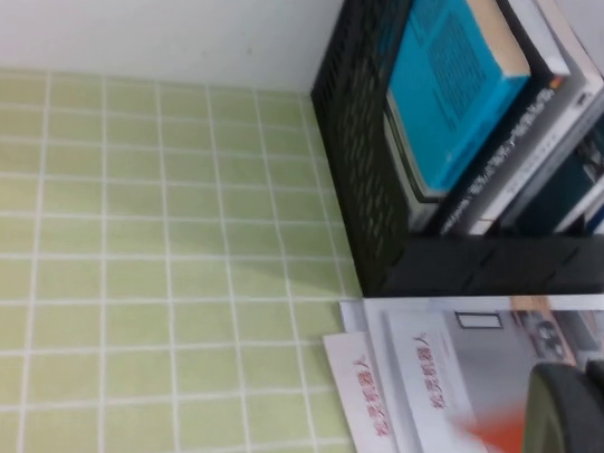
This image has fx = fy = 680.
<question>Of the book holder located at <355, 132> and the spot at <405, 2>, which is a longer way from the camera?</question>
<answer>the book holder located at <355, 132></answer>
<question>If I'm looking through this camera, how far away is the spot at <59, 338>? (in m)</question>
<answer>approximately 0.490 meters</answer>
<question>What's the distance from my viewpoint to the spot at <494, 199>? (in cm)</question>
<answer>approximately 49.7 centimeters</answer>
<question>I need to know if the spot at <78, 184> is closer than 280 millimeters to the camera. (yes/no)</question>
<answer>no</answer>
